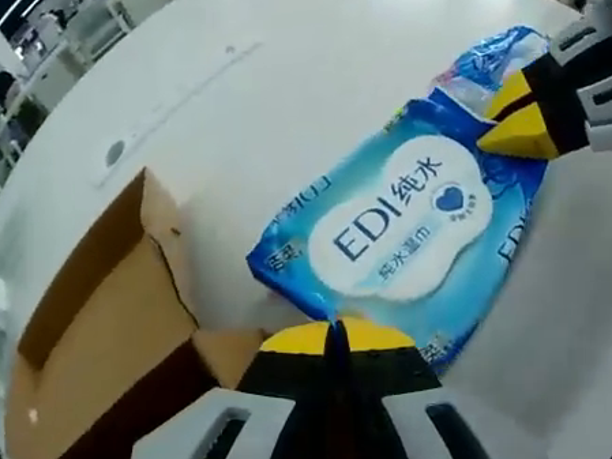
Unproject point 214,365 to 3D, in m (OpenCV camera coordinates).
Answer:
(-0.034, 0.050, 0.093)

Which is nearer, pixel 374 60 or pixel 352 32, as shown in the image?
pixel 374 60

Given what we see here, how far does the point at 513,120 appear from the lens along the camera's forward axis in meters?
0.111

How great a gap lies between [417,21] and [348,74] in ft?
0.454

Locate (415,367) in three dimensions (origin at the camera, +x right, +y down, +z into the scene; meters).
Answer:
(0.031, 0.042, 0.074)

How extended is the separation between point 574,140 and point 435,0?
1.133 feet

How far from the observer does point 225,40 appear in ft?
1.152

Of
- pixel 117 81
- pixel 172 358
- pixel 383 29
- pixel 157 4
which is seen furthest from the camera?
pixel 157 4

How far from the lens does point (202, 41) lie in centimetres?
37.4

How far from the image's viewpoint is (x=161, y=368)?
101 mm

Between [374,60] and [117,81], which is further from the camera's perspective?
[117,81]

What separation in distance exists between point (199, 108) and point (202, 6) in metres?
0.415

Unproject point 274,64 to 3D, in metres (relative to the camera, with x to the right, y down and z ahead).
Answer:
(-0.040, -0.185, 0.289)

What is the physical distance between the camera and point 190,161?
10.31 inches

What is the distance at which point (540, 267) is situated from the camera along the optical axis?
5.65 inches

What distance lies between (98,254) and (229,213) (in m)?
0.131

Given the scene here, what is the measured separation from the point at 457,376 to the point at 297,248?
0.123m

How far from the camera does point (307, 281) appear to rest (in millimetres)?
144

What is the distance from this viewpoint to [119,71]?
17.71 inches

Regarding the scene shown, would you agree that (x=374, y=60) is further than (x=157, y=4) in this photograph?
No

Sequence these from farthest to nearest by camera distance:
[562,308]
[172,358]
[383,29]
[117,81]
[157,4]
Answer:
1. [157,4]
2. [117,81]
3. [383,29]
4. [562,308]
5. [172,358]

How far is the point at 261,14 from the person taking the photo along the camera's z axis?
1.190ft

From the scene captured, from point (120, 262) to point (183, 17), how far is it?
22.48 inches
